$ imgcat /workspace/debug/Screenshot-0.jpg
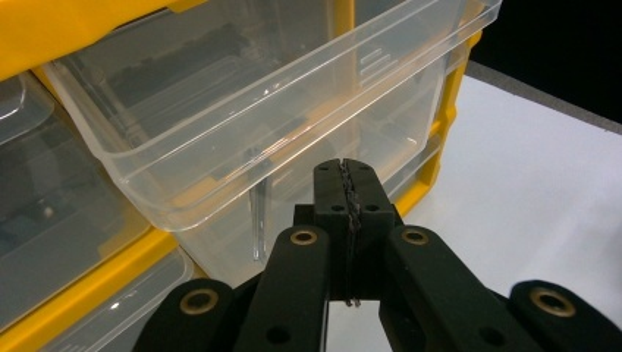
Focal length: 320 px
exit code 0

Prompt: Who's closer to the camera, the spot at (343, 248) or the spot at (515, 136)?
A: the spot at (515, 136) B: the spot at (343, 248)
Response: B

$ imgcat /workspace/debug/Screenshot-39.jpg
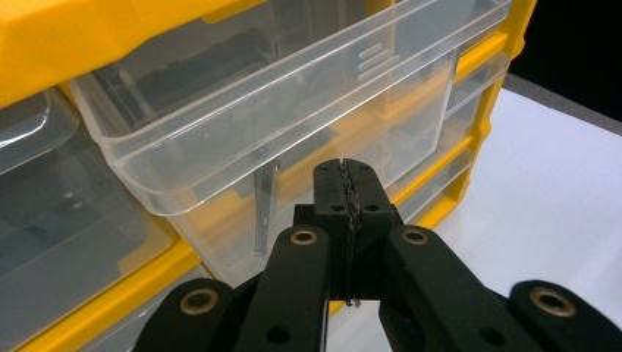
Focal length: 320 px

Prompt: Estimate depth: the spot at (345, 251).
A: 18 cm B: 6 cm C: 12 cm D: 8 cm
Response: D

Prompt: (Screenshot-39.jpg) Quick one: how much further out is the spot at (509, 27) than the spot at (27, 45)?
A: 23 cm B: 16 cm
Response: B

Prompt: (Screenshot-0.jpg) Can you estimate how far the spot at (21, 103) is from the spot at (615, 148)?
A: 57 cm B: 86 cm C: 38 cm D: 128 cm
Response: A

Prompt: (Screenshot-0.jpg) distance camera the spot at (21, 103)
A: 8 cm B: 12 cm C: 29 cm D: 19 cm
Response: A

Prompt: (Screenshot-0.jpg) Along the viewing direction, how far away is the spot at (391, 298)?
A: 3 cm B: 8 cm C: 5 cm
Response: B

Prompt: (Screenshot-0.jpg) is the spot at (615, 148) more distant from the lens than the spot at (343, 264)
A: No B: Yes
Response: B

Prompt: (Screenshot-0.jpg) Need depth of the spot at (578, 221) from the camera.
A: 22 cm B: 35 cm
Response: B

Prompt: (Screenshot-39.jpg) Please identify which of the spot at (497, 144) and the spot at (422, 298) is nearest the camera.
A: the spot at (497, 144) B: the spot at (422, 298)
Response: B

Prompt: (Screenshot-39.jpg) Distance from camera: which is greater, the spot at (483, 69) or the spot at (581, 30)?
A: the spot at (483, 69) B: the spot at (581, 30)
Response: B

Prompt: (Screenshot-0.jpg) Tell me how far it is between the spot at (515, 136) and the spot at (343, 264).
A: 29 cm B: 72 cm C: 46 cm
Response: C

